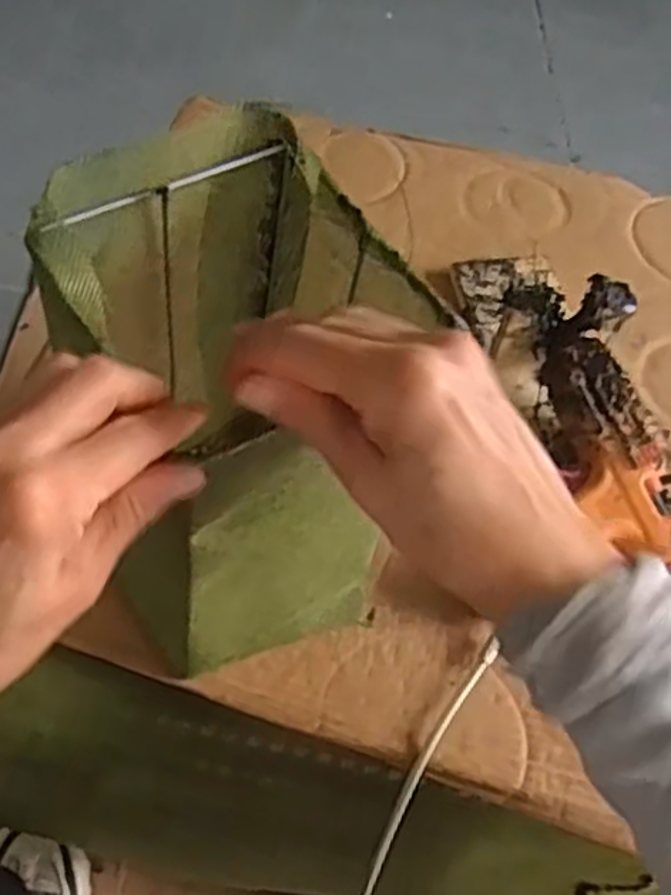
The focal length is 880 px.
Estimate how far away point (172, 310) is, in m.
0.40
